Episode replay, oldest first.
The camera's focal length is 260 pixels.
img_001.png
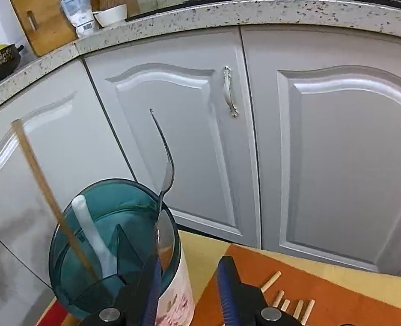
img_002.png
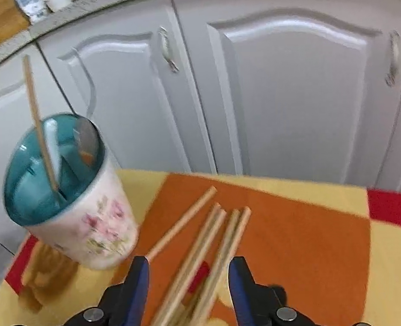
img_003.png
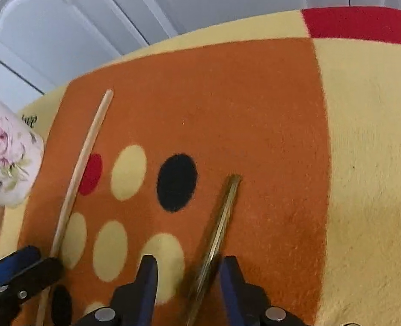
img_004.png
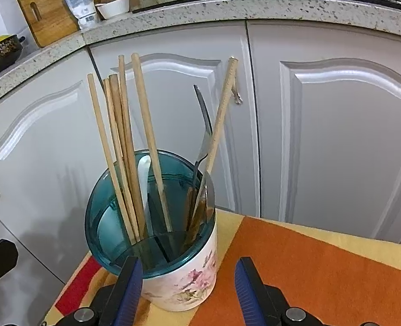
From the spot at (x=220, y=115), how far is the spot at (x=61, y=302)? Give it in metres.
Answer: 0.319
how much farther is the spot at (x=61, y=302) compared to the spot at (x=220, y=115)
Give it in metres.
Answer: 0.096
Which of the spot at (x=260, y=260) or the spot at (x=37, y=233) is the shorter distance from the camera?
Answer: spot at (x=260, y=260)
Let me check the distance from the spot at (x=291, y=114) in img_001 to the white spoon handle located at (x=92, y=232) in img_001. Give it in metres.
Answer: 0.406
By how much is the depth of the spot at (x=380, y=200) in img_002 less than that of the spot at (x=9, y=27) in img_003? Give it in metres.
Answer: 0.227
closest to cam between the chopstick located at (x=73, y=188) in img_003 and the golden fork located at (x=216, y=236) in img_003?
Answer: golden fork
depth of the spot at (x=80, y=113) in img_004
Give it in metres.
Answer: 0.683
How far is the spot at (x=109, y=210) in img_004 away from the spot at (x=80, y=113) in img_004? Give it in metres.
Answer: 0.531
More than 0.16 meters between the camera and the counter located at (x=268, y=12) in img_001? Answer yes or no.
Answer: Yes.
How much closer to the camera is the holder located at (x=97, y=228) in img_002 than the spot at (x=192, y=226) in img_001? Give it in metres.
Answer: 0.685
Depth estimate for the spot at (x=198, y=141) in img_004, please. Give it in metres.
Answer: 0.713
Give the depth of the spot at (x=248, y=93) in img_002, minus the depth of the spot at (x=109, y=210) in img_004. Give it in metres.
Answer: 0.297
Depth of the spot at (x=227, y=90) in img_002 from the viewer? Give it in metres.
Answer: 0.563
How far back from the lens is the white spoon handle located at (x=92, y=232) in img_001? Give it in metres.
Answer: 0.223
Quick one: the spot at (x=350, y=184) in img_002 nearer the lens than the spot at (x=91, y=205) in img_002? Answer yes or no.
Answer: No.
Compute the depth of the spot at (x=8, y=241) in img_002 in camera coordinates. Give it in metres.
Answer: 0.582
